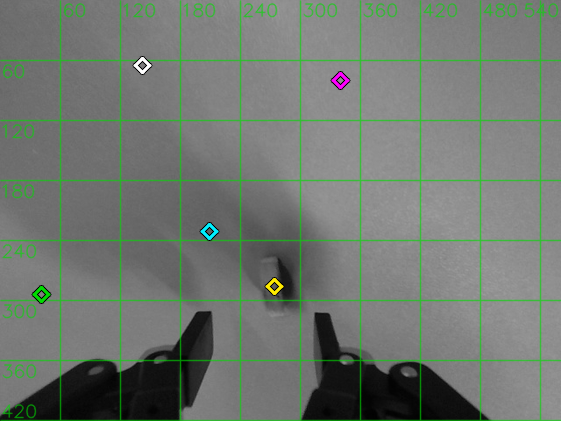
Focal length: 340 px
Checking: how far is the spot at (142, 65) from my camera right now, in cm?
15.5
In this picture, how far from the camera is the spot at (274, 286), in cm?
16.4
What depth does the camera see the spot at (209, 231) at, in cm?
17.2
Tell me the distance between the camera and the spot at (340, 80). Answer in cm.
15.3
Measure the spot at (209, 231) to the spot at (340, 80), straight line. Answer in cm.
9.6
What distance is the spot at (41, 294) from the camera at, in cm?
18.4
